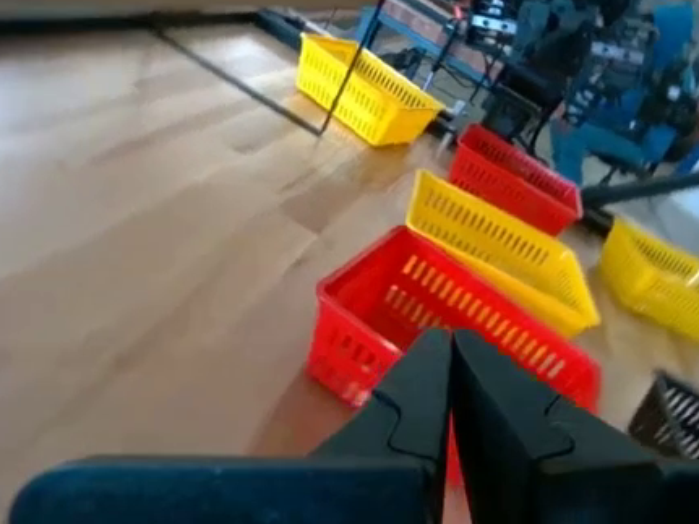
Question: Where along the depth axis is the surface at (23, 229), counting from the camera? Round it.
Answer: Its depth is about 28 cm.

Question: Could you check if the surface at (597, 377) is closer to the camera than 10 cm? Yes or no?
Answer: No

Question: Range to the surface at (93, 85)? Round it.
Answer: It's 43 cm away.

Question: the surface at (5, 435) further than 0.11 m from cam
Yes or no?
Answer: Yes

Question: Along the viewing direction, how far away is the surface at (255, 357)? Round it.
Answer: About 28 cm.

